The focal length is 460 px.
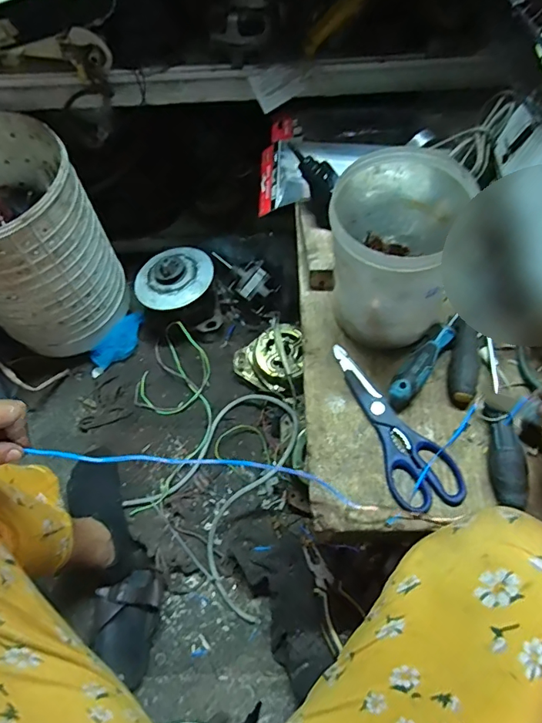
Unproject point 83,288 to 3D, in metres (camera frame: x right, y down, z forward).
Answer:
(-0.315, -0.122, 0.769)

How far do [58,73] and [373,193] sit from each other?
525 millimetres

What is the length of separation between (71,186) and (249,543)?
1.954ft

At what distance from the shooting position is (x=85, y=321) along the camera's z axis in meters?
0.824

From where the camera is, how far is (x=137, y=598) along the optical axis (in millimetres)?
711

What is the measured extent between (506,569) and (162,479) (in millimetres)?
584

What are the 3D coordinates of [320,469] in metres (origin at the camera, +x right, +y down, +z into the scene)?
(0.054, 0.116, 0.494)

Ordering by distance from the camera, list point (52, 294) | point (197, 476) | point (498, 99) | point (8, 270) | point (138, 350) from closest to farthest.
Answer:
1. point (498, 99)
2. point (8, 270)
3. point (52, 294)
4. point (197, 476)
5. point (138, 350)

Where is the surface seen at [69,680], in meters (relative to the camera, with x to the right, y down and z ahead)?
(-0.177, 0.280, 0.402)

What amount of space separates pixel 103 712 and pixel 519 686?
1.159 feet

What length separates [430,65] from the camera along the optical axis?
65.1 centimetres

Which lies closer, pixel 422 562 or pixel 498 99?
pixel 422 562

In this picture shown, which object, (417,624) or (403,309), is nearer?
(417,624)

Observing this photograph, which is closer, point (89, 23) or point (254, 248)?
point (89, 23)

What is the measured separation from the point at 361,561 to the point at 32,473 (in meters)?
0.489

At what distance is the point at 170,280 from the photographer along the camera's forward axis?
0.849m

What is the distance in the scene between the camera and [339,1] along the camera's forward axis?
2.005 ft

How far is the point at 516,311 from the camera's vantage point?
488 millimetres

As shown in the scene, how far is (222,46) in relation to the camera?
63.8 centimetres

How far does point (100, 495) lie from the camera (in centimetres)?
79.7

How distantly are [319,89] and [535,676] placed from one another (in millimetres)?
729

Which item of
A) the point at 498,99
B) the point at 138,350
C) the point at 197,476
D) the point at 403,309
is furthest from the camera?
the point at 138,350

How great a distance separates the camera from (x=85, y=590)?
717 mm
